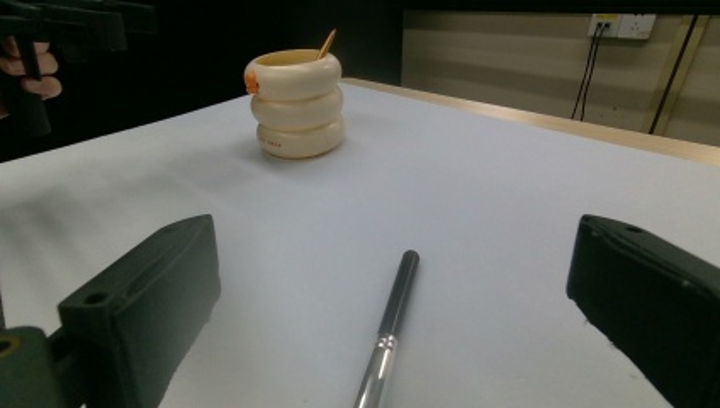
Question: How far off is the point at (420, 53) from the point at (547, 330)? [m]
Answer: approximately 1.66 m

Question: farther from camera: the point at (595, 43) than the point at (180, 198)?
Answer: yep

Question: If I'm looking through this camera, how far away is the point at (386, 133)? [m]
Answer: approximately 0.45 m

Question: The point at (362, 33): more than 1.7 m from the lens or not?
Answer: nope

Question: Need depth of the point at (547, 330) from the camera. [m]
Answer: approximately 0.20 m

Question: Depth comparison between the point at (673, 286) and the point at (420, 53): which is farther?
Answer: the point at (420, 53)

